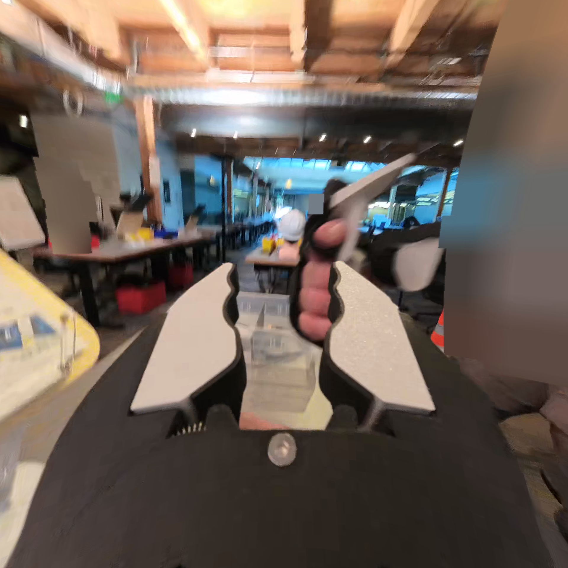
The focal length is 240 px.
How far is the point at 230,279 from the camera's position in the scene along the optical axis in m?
0.111

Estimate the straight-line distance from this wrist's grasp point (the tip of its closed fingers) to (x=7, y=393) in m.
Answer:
0.273

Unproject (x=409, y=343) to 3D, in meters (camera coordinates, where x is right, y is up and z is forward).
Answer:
(0.041, -0.019, 0.078)

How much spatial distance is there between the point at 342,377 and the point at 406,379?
0.018 meters

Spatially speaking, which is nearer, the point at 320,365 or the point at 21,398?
the point at 320,365

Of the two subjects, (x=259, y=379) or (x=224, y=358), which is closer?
(x=224, y=358)

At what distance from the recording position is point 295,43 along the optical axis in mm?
2780

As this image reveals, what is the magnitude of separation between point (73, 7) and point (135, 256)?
114.24 inches

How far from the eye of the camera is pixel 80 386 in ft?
1.495

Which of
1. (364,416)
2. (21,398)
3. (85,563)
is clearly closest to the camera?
(85,563)

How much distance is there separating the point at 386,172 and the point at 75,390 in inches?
23.92

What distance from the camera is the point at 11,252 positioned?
120.3cm

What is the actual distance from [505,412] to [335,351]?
0.471m

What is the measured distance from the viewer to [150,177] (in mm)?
4013

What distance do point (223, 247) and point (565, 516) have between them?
3.921 metres

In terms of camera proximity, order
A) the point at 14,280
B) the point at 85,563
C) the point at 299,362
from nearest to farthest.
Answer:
the point at 85,563 < the point at 14,280 < the point at 299,362

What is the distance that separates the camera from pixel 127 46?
340.0 cm

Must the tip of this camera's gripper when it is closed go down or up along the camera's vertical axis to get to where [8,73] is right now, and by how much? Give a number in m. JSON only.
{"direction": "up", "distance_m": 2.962}

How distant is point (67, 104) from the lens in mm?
4022

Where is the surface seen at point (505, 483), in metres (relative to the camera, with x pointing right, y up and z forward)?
(0.044, -0.040, 0.047)

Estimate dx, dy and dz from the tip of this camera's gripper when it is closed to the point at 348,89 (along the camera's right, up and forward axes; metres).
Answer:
(0.850, 2.572, 3.022)

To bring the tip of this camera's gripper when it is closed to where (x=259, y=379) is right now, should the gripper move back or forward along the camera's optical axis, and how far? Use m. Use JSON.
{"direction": "forward", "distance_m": 0.360}

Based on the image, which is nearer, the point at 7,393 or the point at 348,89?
the point at 7,393

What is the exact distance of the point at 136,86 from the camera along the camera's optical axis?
3340 mm

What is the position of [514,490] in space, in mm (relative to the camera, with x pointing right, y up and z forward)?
(45, -40, 47)

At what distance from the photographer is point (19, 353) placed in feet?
0.768

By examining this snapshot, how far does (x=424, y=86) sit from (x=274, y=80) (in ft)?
6.722
